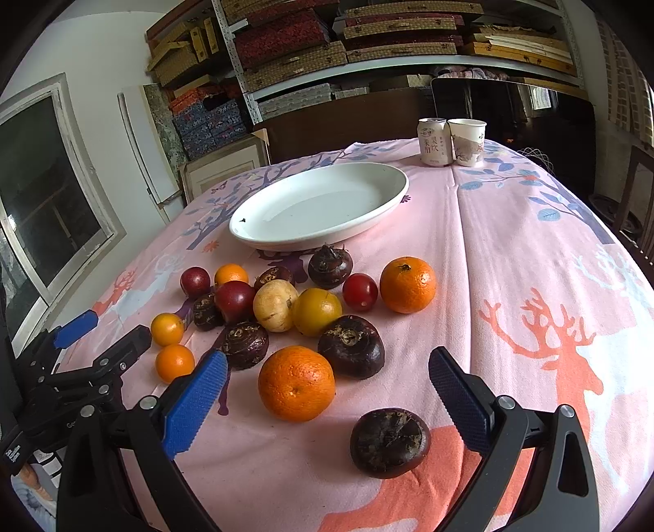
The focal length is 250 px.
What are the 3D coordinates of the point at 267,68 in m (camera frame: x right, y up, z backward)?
(-0.305, 1.057, -0.906)

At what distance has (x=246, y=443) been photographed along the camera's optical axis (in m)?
0.135

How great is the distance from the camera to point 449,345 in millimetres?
156

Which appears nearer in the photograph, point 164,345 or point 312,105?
point 164,345

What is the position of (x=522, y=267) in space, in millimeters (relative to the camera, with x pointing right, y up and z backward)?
(177, 11, -180)

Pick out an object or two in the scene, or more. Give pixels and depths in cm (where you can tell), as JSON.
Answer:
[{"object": "drink can", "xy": [434, 142], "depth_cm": 38.0}, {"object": "white oval plate", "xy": [262, 240]}, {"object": "dark water chestnut", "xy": [389, 442]}, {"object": "paper cup", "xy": [467, 141], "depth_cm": 34.5}]

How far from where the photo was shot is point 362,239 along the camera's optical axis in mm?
282

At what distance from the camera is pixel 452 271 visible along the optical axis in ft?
0.677

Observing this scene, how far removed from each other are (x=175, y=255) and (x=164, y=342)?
244mm

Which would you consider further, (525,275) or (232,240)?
(232,240)

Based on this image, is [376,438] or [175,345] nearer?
[376,438]

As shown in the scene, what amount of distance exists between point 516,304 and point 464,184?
239 millimetres

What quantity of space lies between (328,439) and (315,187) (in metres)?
0.390

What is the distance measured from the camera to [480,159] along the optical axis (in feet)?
1.202

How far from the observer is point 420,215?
29.3cm

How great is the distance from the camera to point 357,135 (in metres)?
1.080

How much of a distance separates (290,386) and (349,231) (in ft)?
0.551

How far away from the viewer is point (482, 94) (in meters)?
1.691
